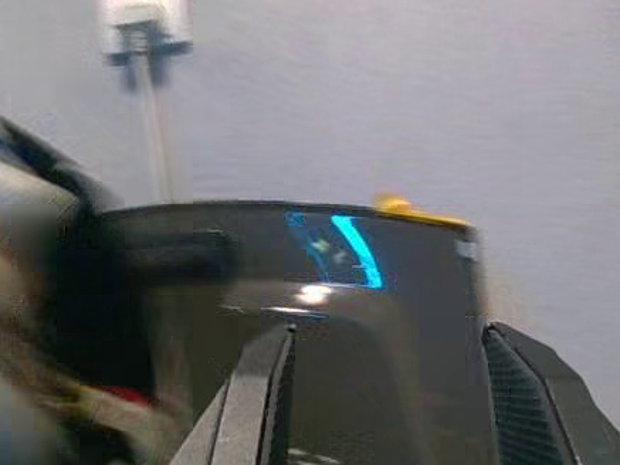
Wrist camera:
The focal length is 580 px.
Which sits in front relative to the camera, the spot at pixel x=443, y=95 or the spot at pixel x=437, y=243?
the spot at pixel x=437, y=243
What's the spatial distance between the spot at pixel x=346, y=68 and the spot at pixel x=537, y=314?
about 278 mm
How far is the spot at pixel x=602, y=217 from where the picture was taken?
about 499 mm
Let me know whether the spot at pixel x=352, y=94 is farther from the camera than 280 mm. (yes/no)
yes
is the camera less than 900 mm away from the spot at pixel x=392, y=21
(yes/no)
yes
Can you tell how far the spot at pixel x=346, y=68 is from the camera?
about 520 mm
